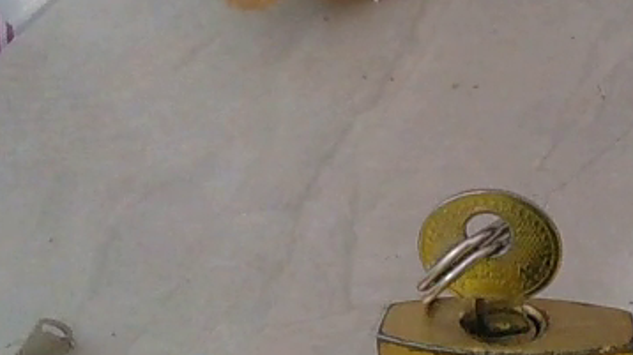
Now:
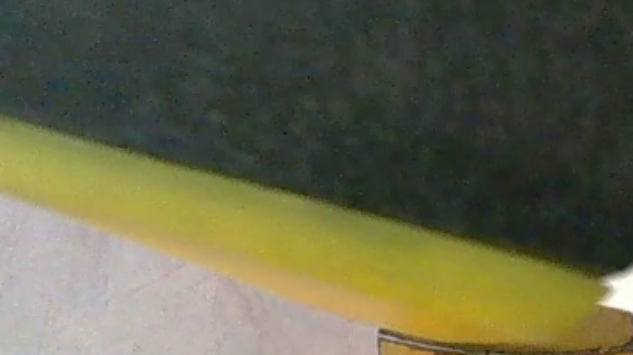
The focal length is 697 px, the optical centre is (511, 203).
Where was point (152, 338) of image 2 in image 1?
out of view
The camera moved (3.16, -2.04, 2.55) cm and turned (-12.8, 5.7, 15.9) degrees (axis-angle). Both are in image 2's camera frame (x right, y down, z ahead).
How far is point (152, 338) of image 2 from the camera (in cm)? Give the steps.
In image 1: out of view, so can't triangulate
Estimated depth ≈ 26.1 cm
